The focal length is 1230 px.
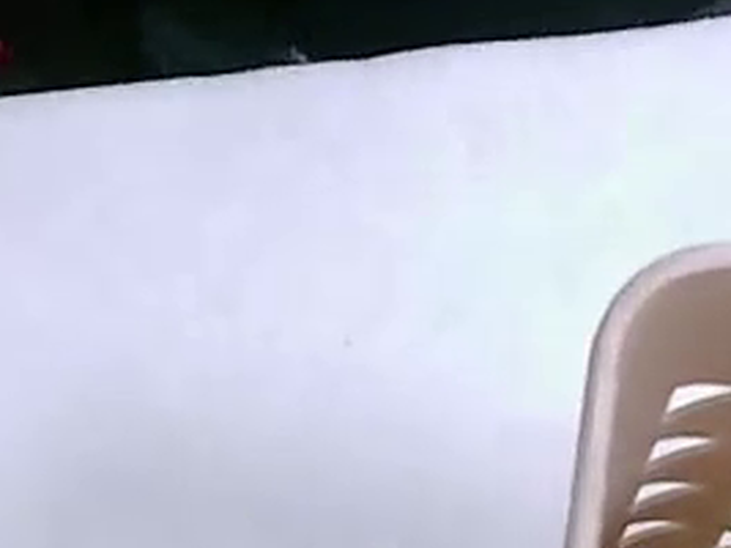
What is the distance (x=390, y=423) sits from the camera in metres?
0.303

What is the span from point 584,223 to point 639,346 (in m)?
0.191

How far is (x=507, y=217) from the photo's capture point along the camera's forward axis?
1.091 feet

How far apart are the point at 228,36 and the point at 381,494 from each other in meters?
0.433

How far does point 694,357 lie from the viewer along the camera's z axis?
153mm

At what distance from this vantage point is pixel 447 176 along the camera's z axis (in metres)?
0.341

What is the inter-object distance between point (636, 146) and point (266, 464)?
5.32 inches

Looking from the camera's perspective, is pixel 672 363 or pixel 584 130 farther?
pixel 584 130

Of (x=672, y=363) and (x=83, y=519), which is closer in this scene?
(x=672, y=363)

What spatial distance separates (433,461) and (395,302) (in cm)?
4.6

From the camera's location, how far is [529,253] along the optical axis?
0.326 m

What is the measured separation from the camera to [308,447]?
0.301 m

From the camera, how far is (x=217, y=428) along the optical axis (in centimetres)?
30.5

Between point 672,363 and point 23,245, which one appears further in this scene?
point 23,245

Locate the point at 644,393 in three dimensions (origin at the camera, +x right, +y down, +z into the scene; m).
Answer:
(0.036, 0.015, 0.155)

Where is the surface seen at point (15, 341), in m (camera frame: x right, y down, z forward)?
(-0.089, 0.017, 0.322)

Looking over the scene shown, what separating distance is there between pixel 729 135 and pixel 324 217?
0.376ft

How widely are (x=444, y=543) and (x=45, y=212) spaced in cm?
14.3

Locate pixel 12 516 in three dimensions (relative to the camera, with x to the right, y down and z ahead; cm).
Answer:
(-8.4, 5.8, 29.6)

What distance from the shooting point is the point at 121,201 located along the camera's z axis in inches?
13.48

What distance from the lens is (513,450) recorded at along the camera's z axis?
0.973 ft
